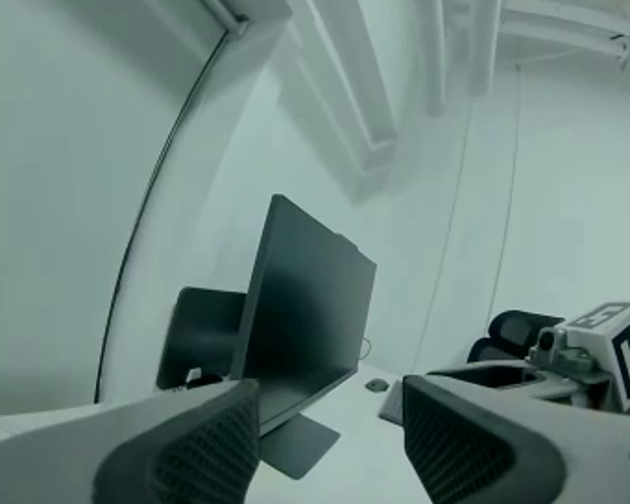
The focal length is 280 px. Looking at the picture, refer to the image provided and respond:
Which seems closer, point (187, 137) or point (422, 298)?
point (187, 137)

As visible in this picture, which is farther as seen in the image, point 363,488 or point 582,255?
point 582,255

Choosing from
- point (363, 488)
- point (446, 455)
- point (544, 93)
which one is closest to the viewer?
point (446, 455)

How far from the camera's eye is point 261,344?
0.34 metres

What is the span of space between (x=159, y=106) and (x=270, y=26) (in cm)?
39.8

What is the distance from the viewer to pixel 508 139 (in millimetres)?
1319

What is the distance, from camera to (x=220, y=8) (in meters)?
0.64

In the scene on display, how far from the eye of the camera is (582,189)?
3.645 ft

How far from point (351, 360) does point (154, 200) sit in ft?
2.22

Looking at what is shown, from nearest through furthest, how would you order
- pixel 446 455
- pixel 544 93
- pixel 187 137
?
pixel 446 455, pixel 187 137, pixel 544 93

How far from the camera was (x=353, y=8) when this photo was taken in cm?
77.3

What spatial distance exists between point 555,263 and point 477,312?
490 mm

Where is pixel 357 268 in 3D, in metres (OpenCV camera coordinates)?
(0.100, 0.040, 0.649)

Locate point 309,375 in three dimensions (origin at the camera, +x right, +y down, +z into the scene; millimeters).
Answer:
(-12, 223, 477)

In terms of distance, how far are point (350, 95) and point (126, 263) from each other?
111.5cm

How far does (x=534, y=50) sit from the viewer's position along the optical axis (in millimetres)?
1306

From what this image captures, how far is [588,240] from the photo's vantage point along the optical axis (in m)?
1.07

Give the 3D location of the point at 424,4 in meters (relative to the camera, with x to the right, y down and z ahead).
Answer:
(0.333, -0.794, 0.664)

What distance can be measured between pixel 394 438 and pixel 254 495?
428mm

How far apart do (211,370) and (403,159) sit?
1.44 m

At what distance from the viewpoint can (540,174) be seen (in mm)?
1221

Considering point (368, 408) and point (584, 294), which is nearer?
point (368, 408)

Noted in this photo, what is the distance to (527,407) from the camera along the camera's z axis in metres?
0.05
